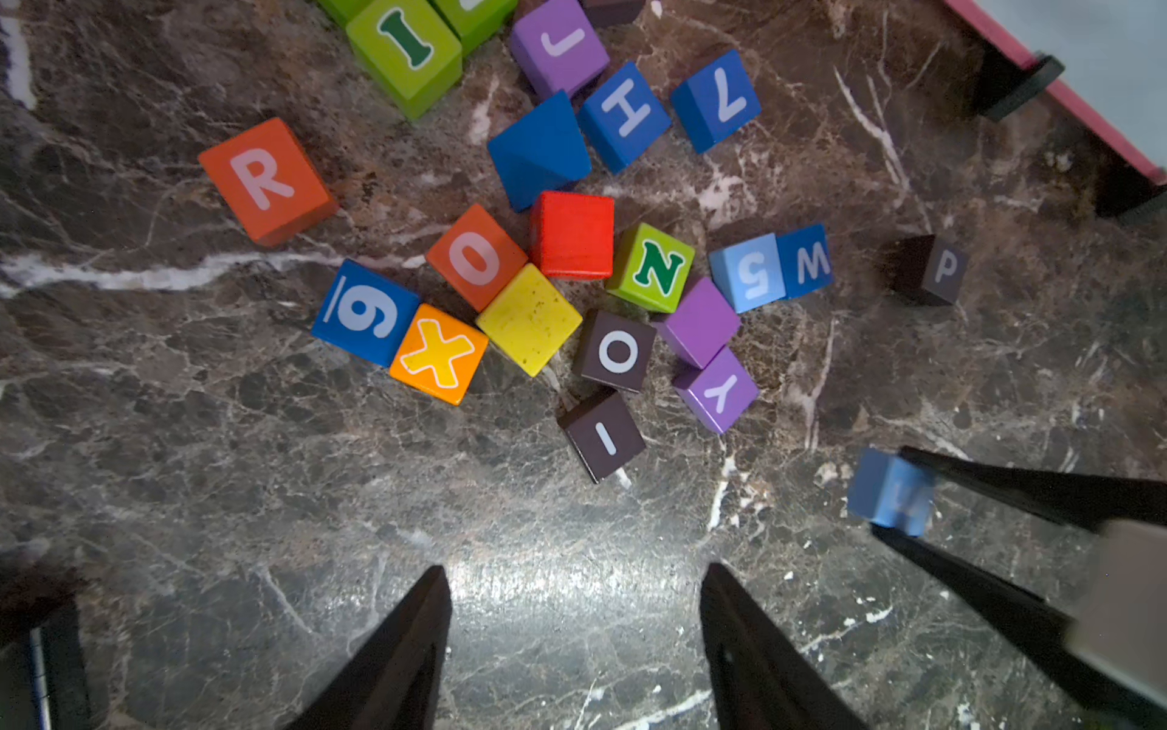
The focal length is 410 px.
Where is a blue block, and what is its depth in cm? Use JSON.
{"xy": [366, 315], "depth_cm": 15.3}
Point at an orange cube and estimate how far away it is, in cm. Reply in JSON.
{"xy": [476, 254], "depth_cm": 16.2}
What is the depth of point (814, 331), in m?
0.228
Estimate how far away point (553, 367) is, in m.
0.190
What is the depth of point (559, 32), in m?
0.163
